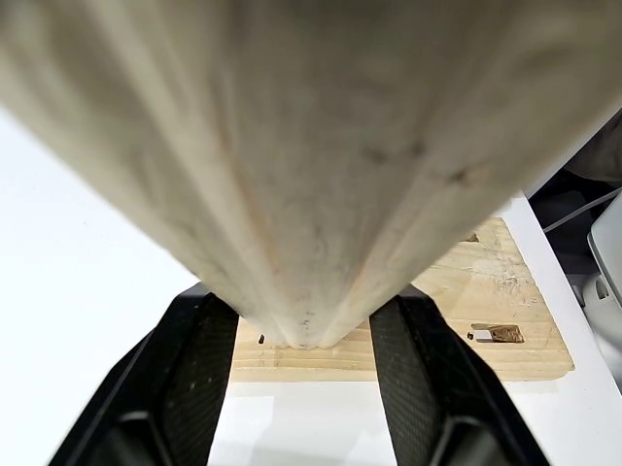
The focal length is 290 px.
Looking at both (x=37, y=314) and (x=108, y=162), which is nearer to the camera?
(x=108, y=162)

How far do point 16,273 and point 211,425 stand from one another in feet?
0.755

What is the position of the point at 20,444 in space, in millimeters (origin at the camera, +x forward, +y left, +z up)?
(158, 161, -105)

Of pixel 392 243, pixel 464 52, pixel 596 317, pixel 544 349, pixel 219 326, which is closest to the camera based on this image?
pixel 464 52

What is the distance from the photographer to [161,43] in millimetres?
27

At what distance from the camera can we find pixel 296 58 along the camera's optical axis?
0.029 metres

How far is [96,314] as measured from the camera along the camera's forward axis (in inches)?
7.91

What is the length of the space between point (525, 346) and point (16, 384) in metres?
0.294

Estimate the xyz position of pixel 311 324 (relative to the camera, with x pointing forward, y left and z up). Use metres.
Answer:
(0.082, 0.000, -0.020)

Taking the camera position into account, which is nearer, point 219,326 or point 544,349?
point 219,326

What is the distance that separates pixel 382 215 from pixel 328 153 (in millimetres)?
14

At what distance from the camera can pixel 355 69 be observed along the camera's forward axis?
0.029m

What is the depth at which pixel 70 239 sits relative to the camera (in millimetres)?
225

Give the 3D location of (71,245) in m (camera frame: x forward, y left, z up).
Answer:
(0.223, 0.181, 0.007)

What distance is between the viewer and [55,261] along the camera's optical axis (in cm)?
21.5

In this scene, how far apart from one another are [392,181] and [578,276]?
351 millimetres

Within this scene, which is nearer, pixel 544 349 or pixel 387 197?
pixel 387 197

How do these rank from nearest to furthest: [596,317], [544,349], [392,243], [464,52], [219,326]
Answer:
[464,52] < [392,243] < [219,326] < [544,349] < [596,317]

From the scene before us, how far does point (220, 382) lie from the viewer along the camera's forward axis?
7.4 centimetres

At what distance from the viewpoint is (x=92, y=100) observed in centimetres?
3.2

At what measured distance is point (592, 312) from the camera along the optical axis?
25.3cm

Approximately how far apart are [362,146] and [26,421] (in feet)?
0.781
